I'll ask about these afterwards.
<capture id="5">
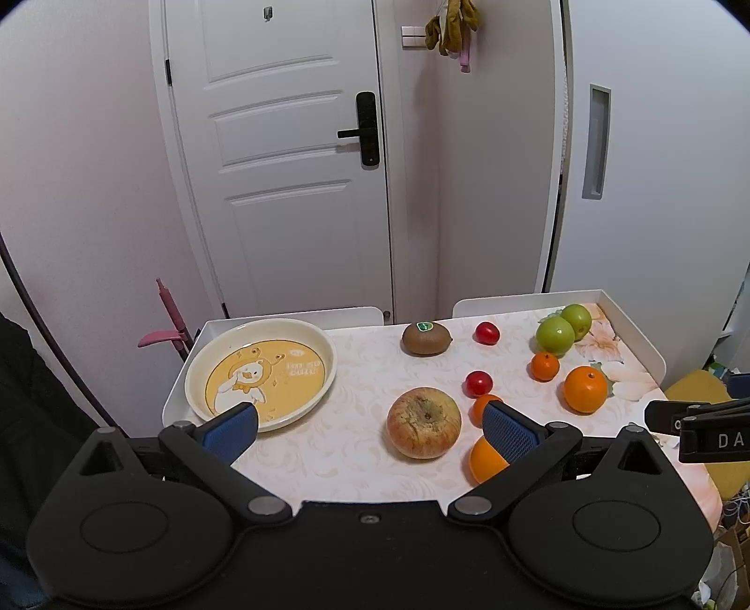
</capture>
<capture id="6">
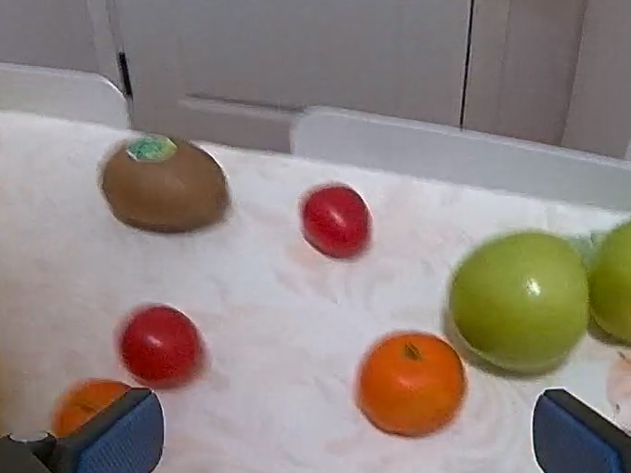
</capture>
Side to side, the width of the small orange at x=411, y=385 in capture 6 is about 3.9 centimetres.
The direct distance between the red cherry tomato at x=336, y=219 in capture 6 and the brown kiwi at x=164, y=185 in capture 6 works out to 8.0 centimetres.
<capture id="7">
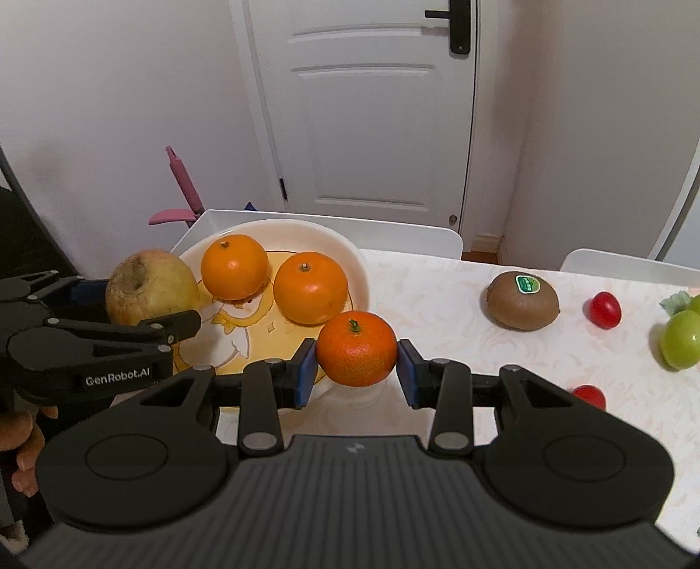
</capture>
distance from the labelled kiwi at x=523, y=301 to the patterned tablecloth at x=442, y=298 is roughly 7.0 centimetres
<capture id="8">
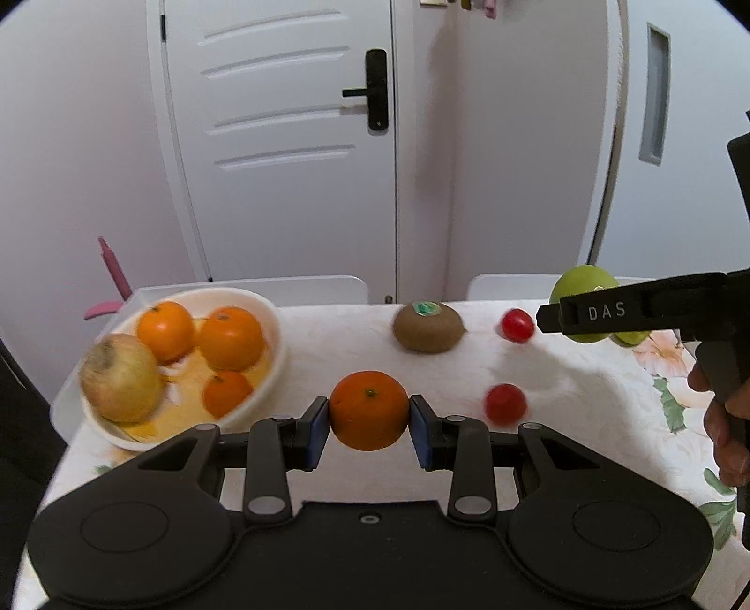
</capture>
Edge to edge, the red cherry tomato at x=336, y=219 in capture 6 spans 3.1 centimetres.
